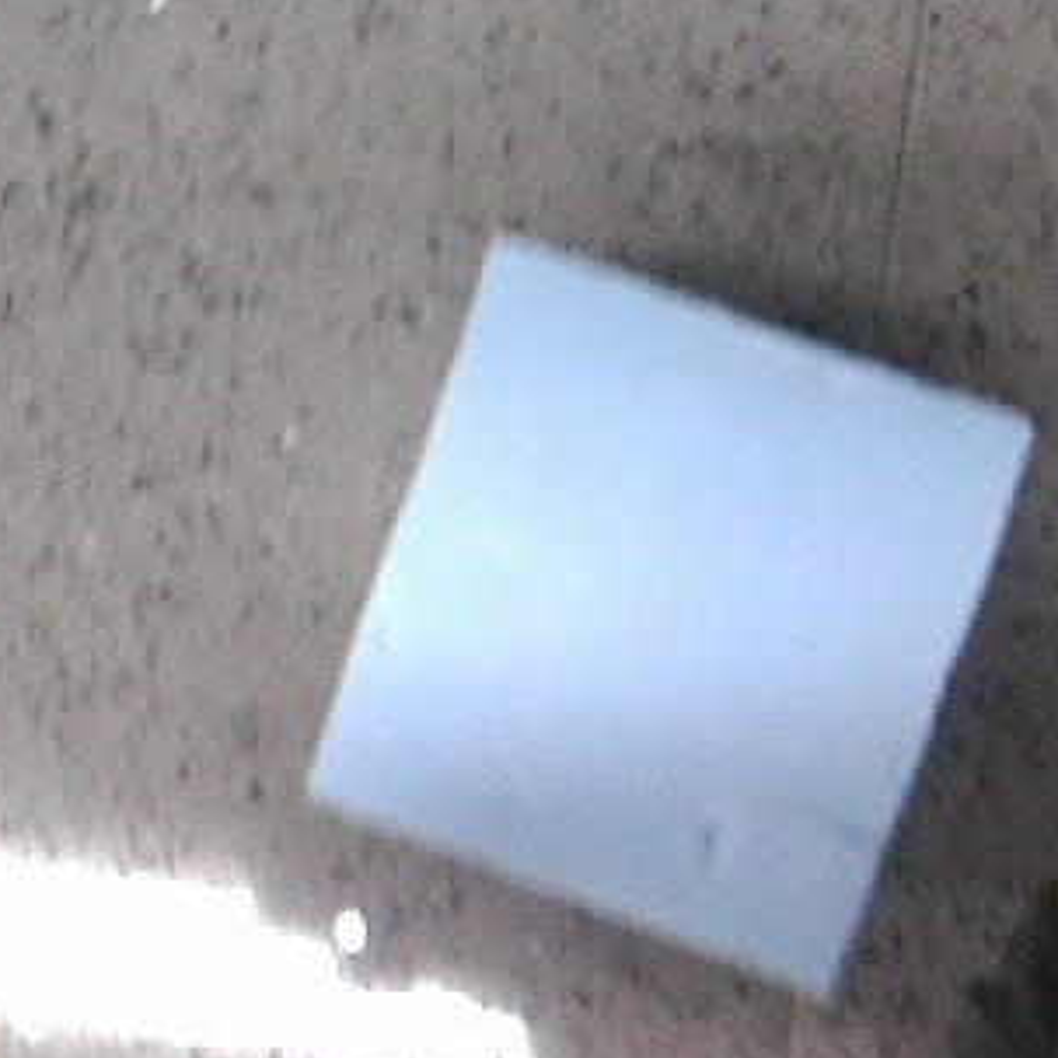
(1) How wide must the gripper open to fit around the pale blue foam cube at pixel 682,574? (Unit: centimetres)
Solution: 6 cm
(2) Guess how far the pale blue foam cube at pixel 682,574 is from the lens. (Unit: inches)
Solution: 7 in
